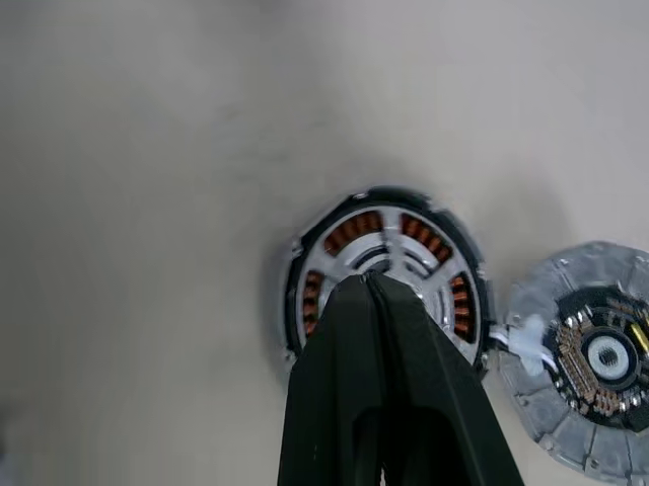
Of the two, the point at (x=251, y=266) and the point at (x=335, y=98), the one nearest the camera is the point at (x=251, y=266).
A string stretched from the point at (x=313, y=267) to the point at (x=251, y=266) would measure 2 centimetres.
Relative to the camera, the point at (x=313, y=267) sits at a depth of 15 centimetres.
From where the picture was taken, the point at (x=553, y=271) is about 16 centimetres away.
